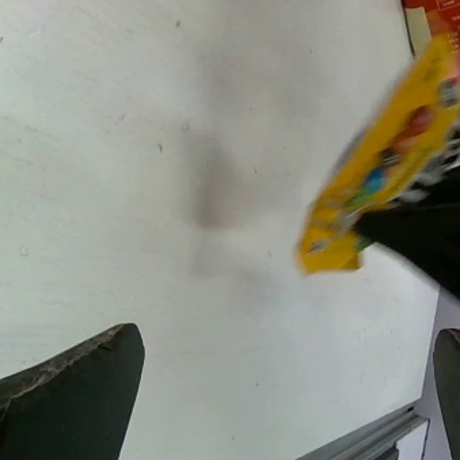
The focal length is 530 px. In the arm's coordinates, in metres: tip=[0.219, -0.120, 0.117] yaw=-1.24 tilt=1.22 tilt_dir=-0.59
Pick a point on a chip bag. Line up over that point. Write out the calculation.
Chip bag: at (418, 136)
Going straight down, the gripper lands at: (35, 292)
Error right in the image: about 0.114 m
Error up in the image: about 0.053 m
Image right, in the arm's axes = (cos(yaw), sin(yaw)) = (cos(-1.24), sin(-1.24)) = (0.325, -0.946)
Image up, in the arm's axes = (-sin(yaw), cos(yaw)) = (0.946, 0.325)
Move = error right * image right + error up * image up = 0.114 * (0.325, -0.946) + 0.053 * (0.946, 0.325) = (0.087, -0.091) m
Goal = tip + move = (0.219, -0.120) + (0.087, -0.091) = (0.306, -0.211) m
Length of the move = sqrt(0.087^2 + (-0.091)^2) = 0.126 m
Lined up already (within 0.02 m)? 0.126 >= 0.02, so no
